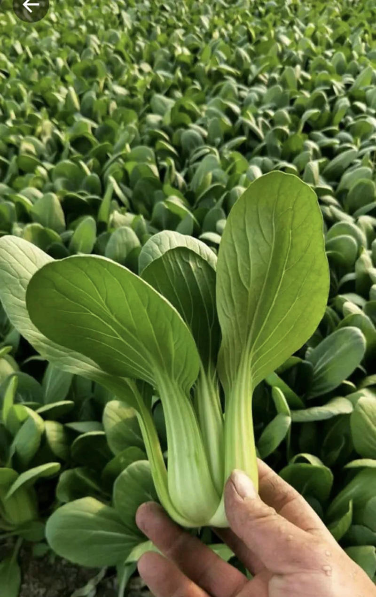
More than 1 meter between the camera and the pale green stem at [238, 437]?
No
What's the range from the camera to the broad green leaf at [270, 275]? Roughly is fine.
About 49 centimeters
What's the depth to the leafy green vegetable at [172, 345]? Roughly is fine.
About 47 centimeters
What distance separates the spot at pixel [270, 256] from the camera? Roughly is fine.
About 48 centimeters
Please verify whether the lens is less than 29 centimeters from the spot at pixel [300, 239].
No
